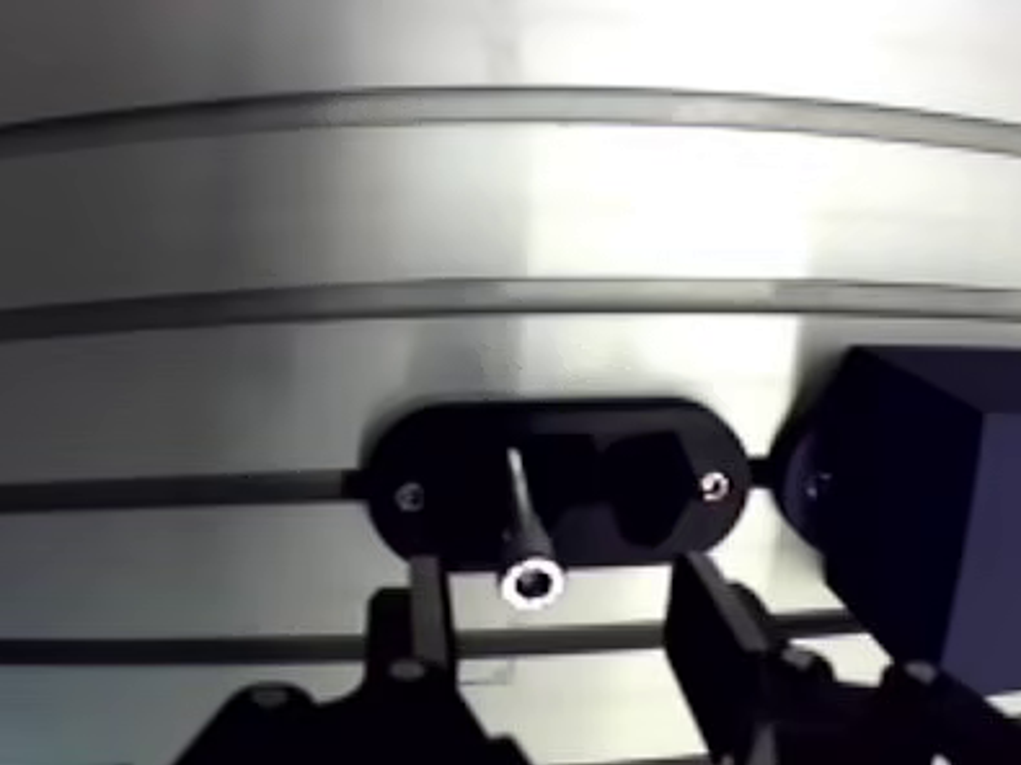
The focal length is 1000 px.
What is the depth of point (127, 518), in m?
0.272
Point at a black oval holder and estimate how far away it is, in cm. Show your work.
Position in the image: (557, 484)
Opposite edges: (366, 505), (746, 498)
Apparent size = sqrt((746 - 366)^2 + (505 - 498)^2) = 380 px
True size ≈ 10.4 cm
Distance from the camera = focal length * true size / apparent size = 1000 * 10.4 / 380 = 27.4 cm
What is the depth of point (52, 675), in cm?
28.9
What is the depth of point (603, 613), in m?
0.283
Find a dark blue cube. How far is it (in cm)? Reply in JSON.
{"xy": [1004, 531], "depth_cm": 19.9}
